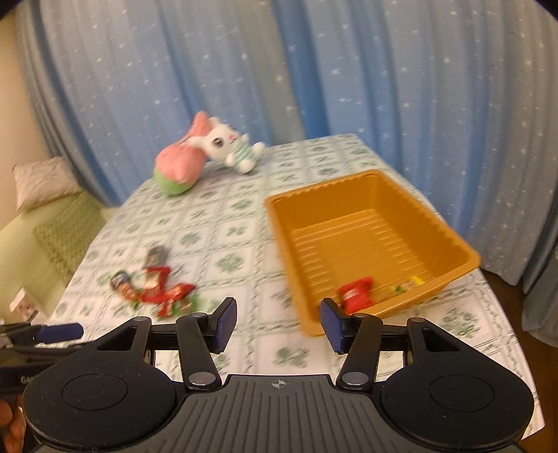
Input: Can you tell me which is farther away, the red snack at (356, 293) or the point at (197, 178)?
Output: the point at (197, 178)
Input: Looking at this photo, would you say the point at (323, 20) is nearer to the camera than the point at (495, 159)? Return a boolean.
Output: true
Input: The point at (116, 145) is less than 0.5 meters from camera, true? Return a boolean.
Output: false
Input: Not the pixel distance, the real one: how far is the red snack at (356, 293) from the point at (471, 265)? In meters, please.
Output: 0.136 meters
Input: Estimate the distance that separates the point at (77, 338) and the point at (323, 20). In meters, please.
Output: 0.936 meters
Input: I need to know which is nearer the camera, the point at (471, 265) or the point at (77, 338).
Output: the point at (77, 338)
